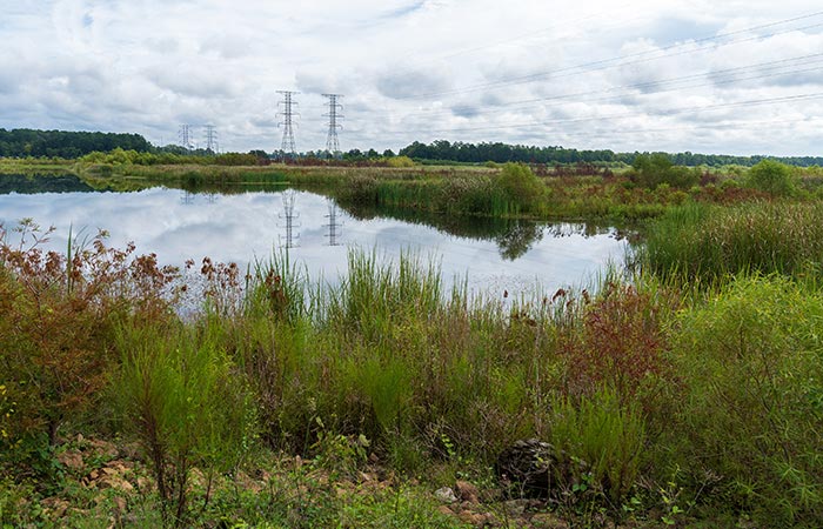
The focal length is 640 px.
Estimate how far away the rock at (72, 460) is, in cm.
357.8
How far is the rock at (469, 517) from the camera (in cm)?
338.5
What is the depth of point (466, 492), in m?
3.76
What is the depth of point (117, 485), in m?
3.38
